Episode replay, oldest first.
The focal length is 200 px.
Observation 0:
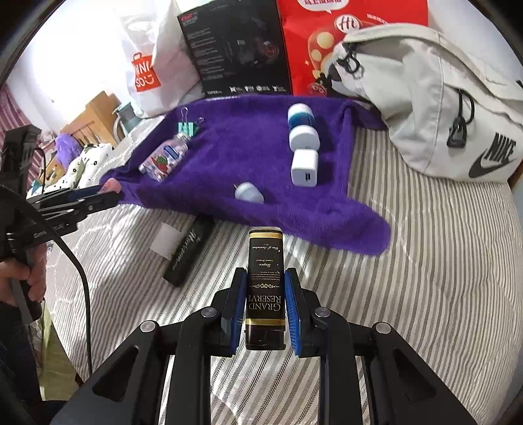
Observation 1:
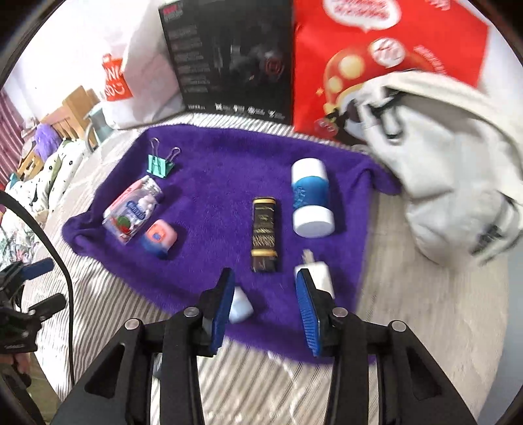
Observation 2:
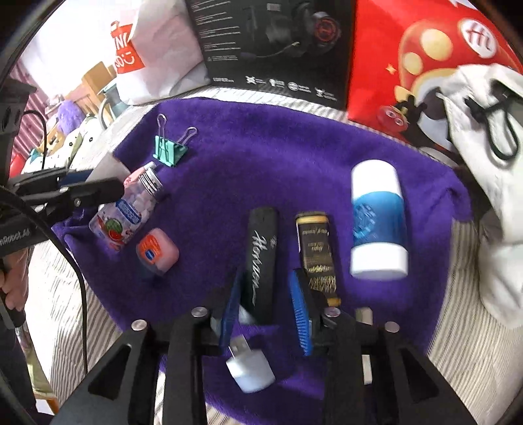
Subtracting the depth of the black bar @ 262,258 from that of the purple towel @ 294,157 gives 4.3 cm.
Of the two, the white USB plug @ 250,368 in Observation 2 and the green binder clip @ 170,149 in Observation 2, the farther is the green binder clip.
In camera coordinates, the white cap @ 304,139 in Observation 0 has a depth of 21.1 cm.
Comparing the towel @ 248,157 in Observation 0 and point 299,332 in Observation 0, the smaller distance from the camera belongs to point 299,332 in Observation 0.
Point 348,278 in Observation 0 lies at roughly 15.8 cm from the camera.
